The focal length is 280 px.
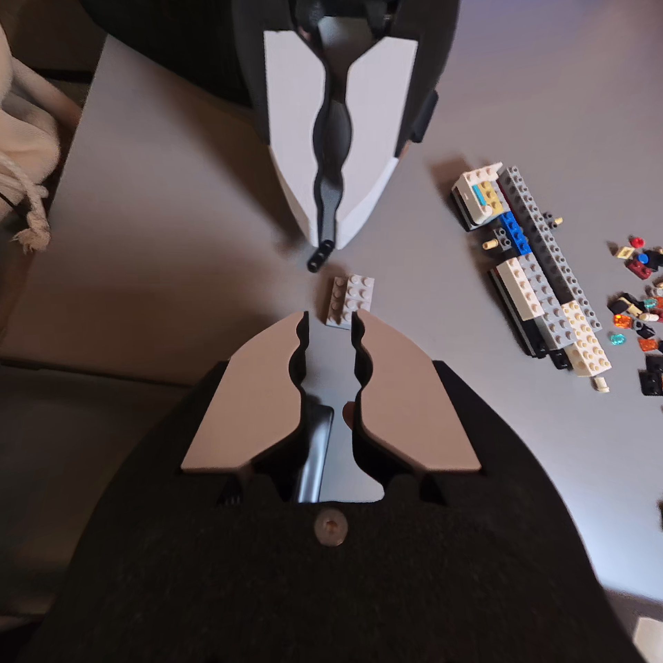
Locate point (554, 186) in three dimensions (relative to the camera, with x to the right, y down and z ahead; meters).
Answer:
(0.175, -0.114, 0.218)

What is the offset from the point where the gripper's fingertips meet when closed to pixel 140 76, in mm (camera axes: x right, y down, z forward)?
(-137, -176, 57)

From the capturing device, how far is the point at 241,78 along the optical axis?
191mm

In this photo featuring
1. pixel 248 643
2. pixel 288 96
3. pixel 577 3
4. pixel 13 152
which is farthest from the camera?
pixel 577 3

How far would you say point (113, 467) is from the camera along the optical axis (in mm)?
143

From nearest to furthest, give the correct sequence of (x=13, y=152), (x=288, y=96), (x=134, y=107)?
(x=288, y=96)
(x=13, y=152)
(x=134, y=107)

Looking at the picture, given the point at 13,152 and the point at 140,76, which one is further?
the point at 140,76

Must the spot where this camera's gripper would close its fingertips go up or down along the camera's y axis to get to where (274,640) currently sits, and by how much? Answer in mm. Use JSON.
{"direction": "down", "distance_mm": 51}

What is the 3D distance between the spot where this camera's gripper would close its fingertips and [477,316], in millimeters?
112

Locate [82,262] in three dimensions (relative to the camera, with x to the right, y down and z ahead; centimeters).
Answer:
(-15.5, -4.3, 17.3)

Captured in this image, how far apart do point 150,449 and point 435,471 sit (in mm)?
67

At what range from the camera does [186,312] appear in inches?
6.85

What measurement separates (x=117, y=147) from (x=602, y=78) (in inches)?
15.68

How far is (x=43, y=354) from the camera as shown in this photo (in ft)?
0.530

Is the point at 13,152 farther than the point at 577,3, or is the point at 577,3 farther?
the point at 577,3

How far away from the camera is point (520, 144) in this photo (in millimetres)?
223

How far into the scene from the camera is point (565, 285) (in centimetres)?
19.0

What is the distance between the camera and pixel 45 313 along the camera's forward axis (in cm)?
16.6

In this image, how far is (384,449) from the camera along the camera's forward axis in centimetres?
6.7

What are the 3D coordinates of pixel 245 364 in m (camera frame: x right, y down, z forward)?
(-0.029, 0.011, 0.093)

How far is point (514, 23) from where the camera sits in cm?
24.6

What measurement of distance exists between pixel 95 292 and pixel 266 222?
11.4 cm

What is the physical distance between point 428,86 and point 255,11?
3.10 inches

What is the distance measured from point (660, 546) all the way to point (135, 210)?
0.399 m

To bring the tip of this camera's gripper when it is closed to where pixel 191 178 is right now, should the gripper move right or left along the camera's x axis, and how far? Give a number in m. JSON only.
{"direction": "left", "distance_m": 0.096}

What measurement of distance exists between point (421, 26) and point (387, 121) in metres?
0.032

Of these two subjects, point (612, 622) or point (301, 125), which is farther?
point (301, 125)
